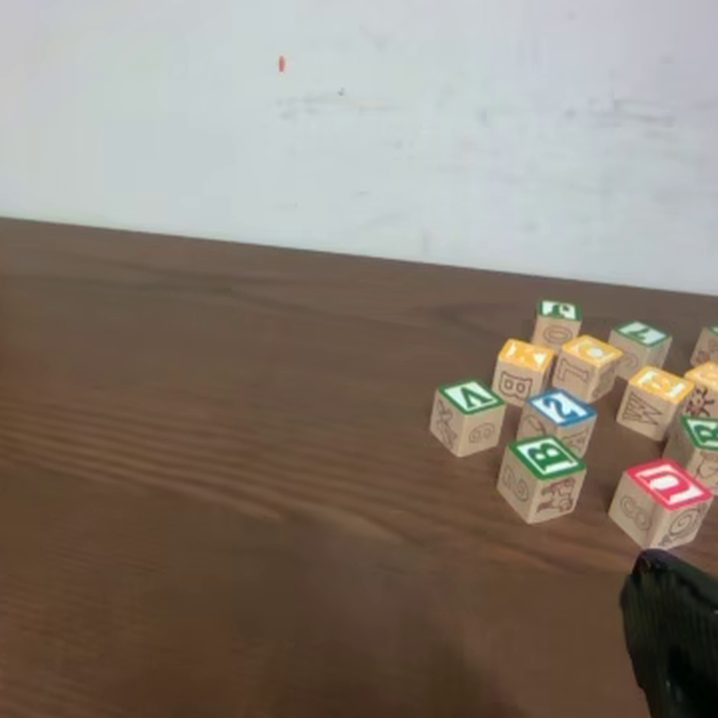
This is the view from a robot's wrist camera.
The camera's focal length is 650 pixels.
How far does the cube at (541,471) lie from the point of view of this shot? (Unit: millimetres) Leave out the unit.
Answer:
318
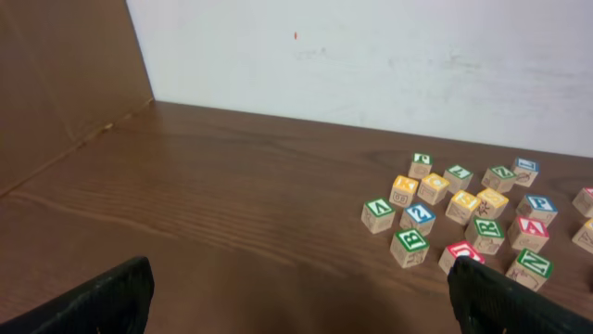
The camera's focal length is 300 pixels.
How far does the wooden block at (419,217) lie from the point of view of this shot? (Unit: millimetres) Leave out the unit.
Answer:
374
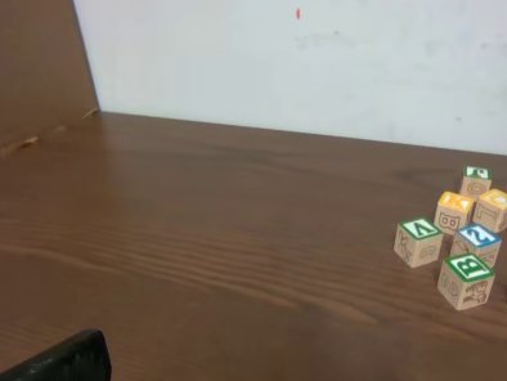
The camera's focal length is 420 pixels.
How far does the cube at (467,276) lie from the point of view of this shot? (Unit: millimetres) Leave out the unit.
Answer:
320
